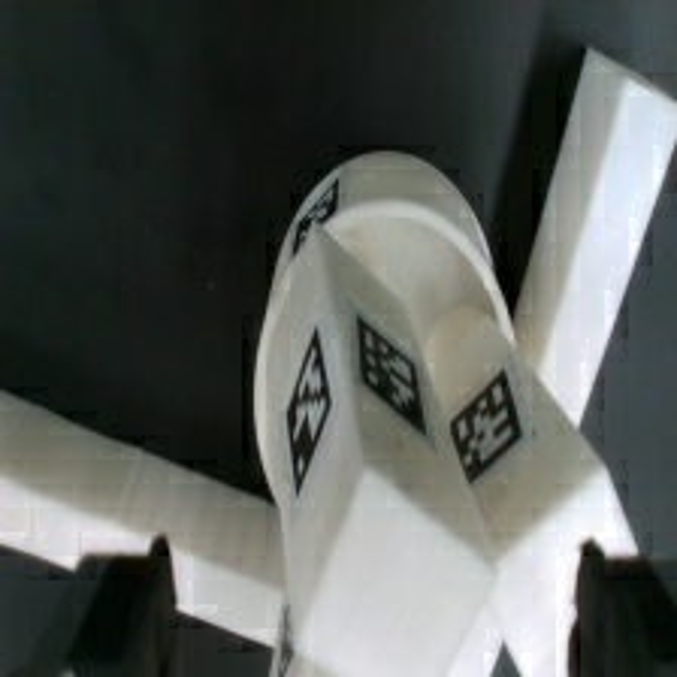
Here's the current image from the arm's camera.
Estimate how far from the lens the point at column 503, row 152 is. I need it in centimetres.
19.4 centimetres
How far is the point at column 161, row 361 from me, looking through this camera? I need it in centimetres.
24.2 centimetres
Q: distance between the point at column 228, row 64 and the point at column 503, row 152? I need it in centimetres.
11.3 centimetres
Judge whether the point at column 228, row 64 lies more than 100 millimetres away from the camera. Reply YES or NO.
YES
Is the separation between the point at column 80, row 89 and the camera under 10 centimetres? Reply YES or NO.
NO
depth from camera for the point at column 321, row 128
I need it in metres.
0.197 metres
